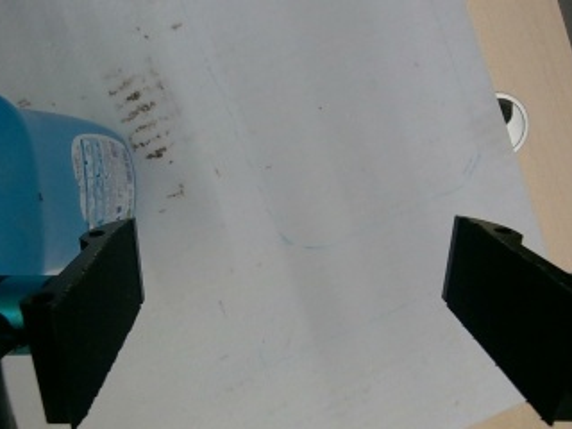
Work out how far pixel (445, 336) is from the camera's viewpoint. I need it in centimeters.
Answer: 33.3
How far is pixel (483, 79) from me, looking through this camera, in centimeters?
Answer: 32.0
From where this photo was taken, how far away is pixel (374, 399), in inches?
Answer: 12.9
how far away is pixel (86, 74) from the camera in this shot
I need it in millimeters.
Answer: 273
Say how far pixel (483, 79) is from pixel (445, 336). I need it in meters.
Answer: 0.210
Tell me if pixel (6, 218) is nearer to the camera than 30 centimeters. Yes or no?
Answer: yes
